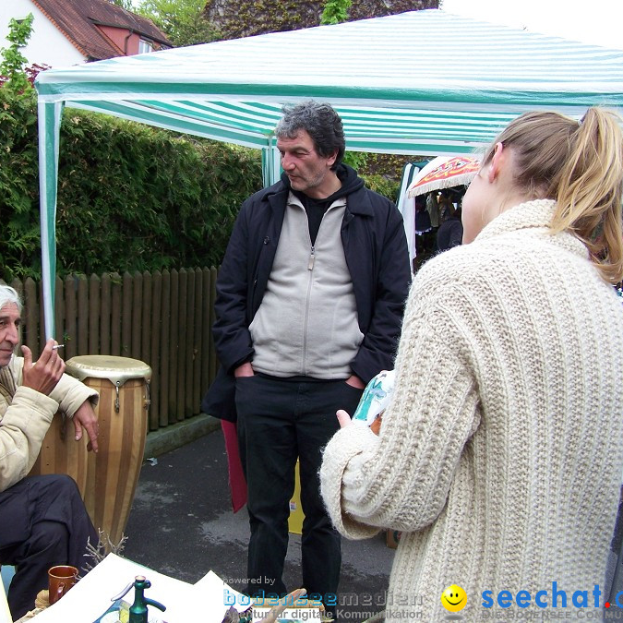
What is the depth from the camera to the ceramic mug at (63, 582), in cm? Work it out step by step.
Edges: (54, 566), (53, 603)
True size parallel to the image plane ≈ 8.9 cm
Size in pixels = √((54 - 53)² + (603 - 566)²) = 37 px
Focal length ≈ 670 px
Depth = focal length × true size / size in pixels = 670 × 8.9 / 37 = 161.2 cm
